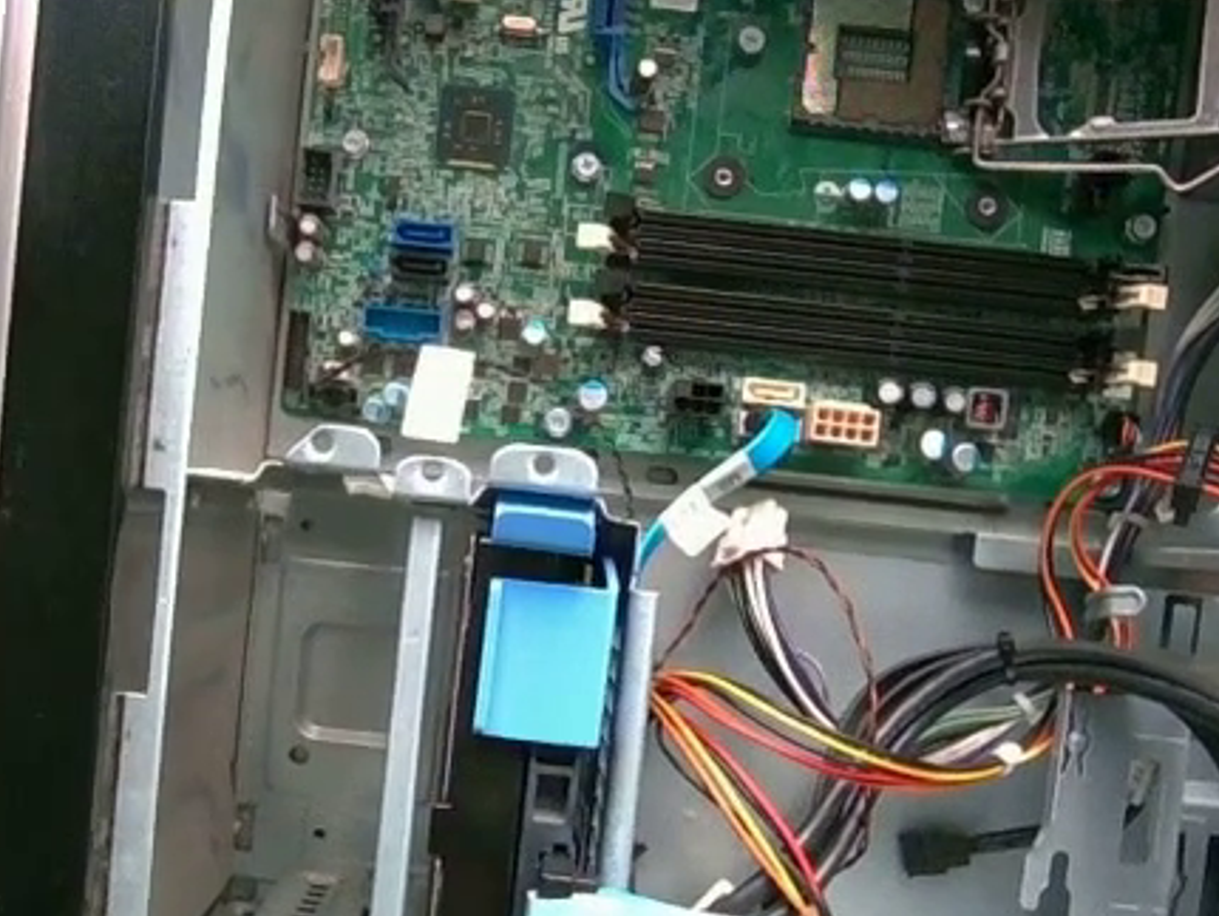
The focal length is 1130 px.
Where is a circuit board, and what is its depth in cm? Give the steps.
Location: (483, 120)
Edges: (307, 114), (1164, 202)
Size in pixels = sqrt((1164 - 307)^2 + (202 - 114)^2) = 862 px
Actual size: about 24.7 cm
Depth = focal length * actual size / size in pixels = 1130 * 24.7 / 862 = 32.4 cm
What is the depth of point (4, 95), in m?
0.34
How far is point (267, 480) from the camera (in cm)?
19.7
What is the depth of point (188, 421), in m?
0.18
